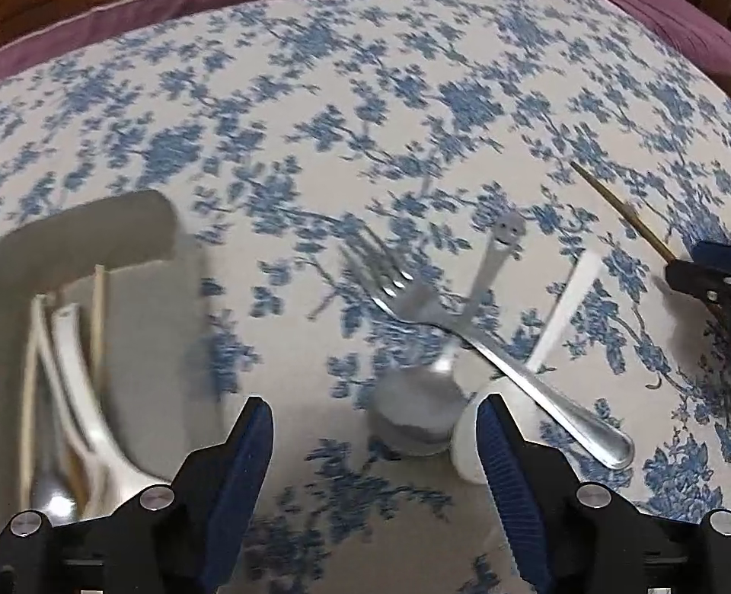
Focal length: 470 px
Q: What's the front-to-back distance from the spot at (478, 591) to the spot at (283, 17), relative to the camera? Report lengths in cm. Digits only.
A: 28.0
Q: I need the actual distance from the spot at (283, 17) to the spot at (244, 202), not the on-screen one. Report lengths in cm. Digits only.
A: 29.4
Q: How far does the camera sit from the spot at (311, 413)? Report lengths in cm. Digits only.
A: 20.5
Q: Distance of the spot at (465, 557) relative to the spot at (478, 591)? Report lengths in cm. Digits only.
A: 1.6
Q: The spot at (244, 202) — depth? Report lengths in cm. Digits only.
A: 27.8
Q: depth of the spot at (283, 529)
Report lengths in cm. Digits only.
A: 17.6
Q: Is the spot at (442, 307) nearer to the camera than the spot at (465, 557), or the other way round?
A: spot at (465, 557)
